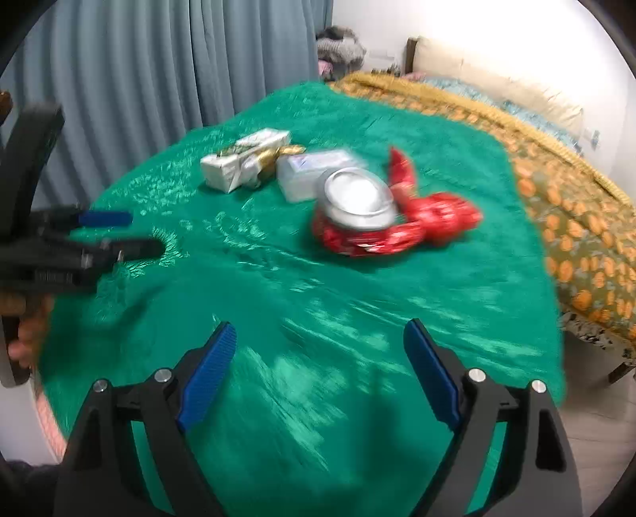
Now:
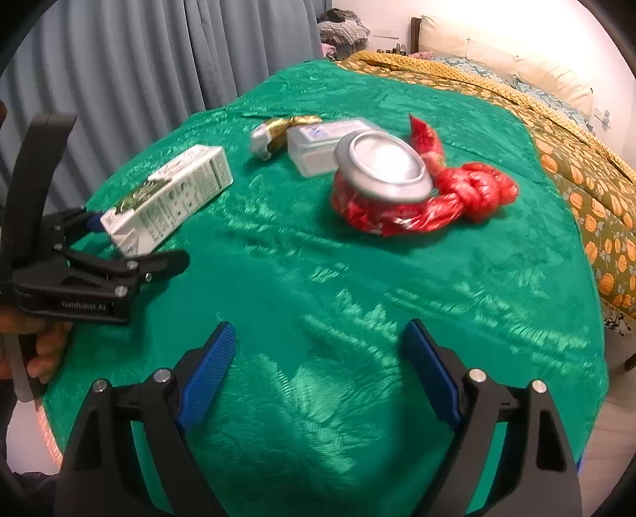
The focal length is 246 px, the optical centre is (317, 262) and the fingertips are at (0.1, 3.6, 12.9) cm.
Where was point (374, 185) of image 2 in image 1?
[343, 216]
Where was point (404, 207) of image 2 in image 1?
[368, 234]
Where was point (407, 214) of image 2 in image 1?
[371, 240]
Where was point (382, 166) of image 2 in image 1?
[351, 200]
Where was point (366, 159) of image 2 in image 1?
[338, 194]
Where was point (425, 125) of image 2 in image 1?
[402, 156]
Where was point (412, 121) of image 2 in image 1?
[391, 151]
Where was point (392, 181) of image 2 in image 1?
[358, 213]
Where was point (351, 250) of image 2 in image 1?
[324, 268]
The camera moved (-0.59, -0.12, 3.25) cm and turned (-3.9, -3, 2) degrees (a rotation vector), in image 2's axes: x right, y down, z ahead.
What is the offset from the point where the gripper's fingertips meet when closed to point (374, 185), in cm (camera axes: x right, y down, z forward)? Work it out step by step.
In image 1: (343, 216)
Lens distortion: too large to triangulate
Estimated depth ≈ 13.0 cm
Right of the camera ≈ 3.2 cm
Down from the camera ≈ -4.3 cm
Offset = (right, down, depth) - fingertips = (3.2, -4.3, 13.0) - (0.1, 3.6, 12.9) = (3.1, -7.9, 0.1) cm
Between the fingers? no
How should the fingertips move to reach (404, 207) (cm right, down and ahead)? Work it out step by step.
In image 1: (368, 234)
Lens distortion: too large to triangulate
Estimated depth ≈ 13.3 cm
Right of the camera ≈ 5.0 cm
Down from the camera ≈ -3.2 cm
Offset = (right, down, depth) - fingertips = (5.0, -3.2, 13.3) - (0.1, 3.6, 12.9) = (4.9, -6.8, 0.4) cm
Between the fingers? no
